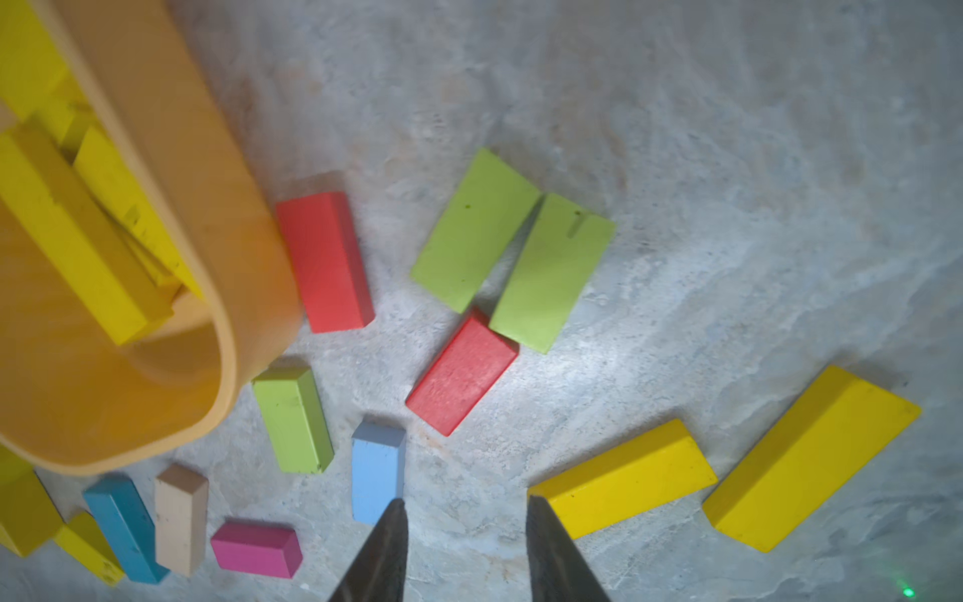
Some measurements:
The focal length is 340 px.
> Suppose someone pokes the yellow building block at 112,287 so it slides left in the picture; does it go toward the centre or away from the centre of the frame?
away from the centre
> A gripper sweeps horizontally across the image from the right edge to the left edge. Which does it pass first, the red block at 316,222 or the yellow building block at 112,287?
the red block
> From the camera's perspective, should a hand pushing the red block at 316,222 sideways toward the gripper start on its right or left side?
left
